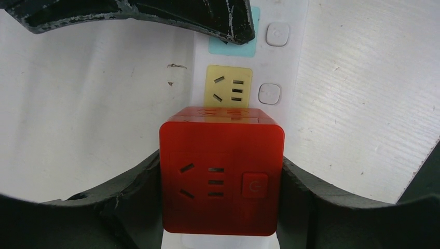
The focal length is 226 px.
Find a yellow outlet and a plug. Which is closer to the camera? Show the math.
Yellow outlet: at (229, 90), depth ≈ 16.9 cm
Plug: at (221, 176), depth ≈ 11.0 cm
Compare the depths: 11.0 < 16.9
Closer to the camera: plug
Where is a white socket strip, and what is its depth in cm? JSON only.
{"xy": [283, 62], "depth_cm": 16.1}
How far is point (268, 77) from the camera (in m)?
0.164
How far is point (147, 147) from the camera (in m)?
0.223
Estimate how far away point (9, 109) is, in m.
0.240
